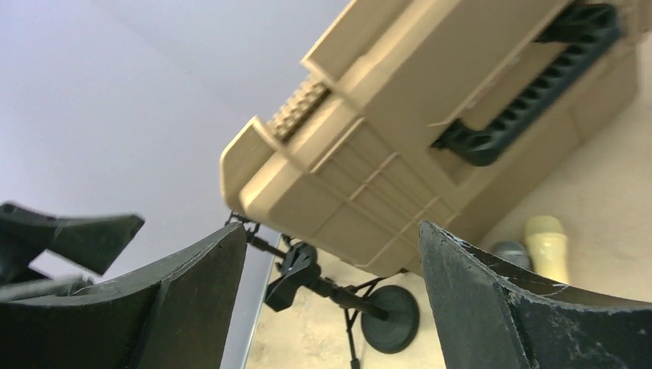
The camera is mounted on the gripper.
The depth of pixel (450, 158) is 30 centimeters.
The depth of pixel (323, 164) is 23 centimeters.
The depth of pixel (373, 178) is 26 centimeters.
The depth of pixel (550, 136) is 44 centimeters.
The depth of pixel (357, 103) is 22 centimeters.
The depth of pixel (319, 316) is 67 centimeters.
